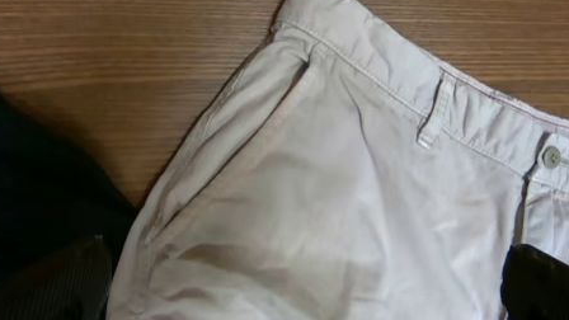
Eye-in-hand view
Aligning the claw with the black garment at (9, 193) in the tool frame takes 17.1 cm left and 7.2 cm down.
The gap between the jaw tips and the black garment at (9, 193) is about 22.0 cm.
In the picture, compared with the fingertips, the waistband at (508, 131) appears higher.
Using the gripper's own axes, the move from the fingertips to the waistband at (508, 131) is 15.4 cm right, 8.0 cm down and 20.8 cm forward.
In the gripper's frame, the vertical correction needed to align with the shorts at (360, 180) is 10.0 cm down.
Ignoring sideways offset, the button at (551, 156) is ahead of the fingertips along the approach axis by 20.6 cm.
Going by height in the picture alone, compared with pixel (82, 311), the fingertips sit higher.
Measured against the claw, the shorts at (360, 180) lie right.
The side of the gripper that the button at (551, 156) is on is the right.
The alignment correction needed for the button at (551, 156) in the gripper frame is 19.2 cm right and 10.2 cm down.
